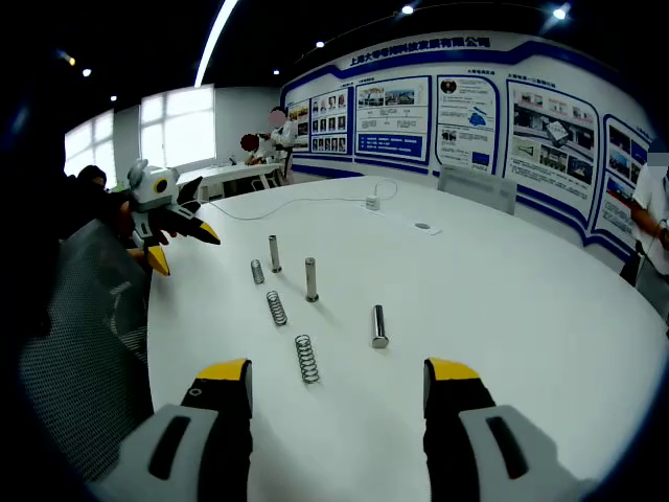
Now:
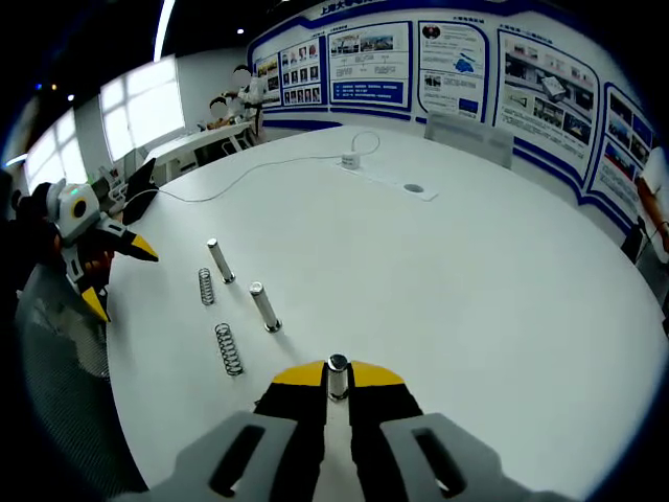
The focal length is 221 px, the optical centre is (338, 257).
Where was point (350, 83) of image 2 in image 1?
[374, 135]
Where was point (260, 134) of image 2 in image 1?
[288, 177]
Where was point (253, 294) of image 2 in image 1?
[306, 263]
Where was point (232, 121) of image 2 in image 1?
[263, 161]
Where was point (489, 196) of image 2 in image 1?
[487, 233]
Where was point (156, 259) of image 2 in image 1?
[218, 243]
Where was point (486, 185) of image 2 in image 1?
[486, 226]
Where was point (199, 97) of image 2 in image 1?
[232, 132]
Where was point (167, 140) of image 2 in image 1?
[198, 168]
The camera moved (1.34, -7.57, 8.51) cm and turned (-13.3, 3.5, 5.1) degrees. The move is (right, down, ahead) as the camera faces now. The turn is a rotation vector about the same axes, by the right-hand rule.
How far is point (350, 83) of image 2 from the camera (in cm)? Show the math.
Same point in image 1: (374, 135)
Lens distortion: too large to triangulate
Estimated depth ≈ 200.5 cm
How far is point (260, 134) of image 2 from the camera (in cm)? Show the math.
Same point in image 1: (288, 177)
Lens distortion: too large to triangulate
Estimated depth ≈ 222.5 cm
